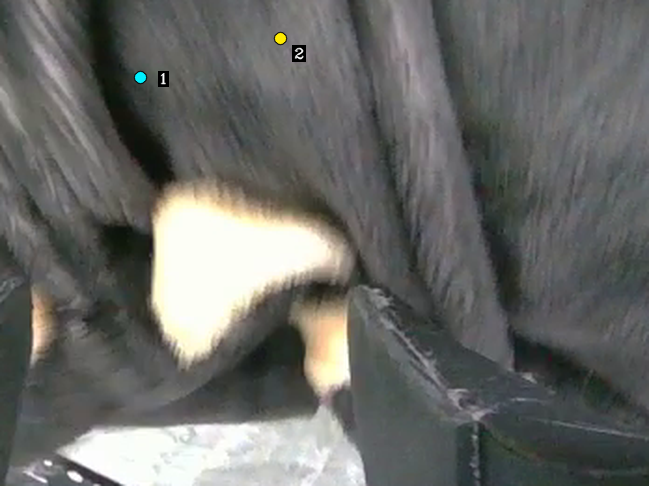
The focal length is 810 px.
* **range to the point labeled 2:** 14 centimeters
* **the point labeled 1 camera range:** 15 centimeters
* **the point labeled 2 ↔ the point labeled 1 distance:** 3 centimeters
